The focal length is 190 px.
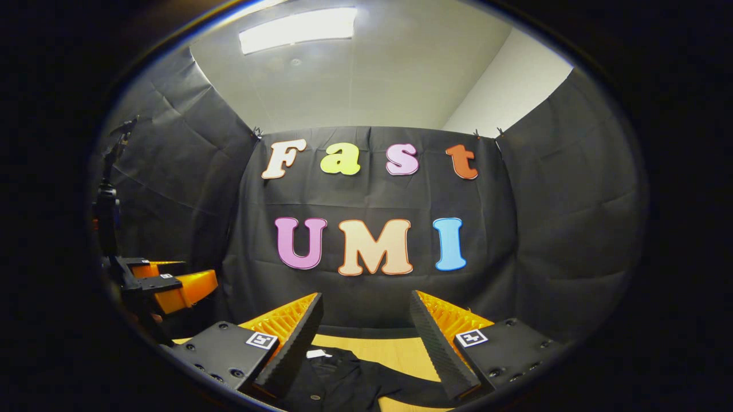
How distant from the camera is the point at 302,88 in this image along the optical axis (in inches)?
63.83

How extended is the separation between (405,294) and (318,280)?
0.441m

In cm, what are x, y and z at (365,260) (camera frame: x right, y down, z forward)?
(1.2, 19.7, 89.5)

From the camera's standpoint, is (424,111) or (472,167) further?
(424,111)

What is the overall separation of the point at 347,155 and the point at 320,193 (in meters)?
0.309

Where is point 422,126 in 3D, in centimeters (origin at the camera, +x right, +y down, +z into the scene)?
(90.1, -164.9, 238.5)

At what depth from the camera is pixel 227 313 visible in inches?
30.80

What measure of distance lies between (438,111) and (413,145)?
64.39 inches

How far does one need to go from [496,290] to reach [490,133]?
151.4 centimetres

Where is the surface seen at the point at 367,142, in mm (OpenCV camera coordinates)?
(34, -584, 1091)

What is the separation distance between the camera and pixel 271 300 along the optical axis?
34.82 inches

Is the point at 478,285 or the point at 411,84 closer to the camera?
the point at 478,285

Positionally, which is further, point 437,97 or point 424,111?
point 424,111

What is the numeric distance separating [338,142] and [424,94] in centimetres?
161.4

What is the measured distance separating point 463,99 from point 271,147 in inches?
90.78

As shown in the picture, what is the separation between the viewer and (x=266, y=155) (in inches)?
42.53

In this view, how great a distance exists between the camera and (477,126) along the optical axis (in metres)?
1.441

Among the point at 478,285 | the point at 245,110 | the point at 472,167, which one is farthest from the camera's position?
the point at 245,110

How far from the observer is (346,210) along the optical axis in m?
0.973

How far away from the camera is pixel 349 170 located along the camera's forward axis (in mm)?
1041

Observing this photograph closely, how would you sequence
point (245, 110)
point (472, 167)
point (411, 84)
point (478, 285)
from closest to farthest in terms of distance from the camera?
point (478, 285)
point (472, 167)
point (411, 84)
point (245, 110)

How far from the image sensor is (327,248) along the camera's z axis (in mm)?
930

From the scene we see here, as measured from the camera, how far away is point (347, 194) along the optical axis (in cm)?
101.0
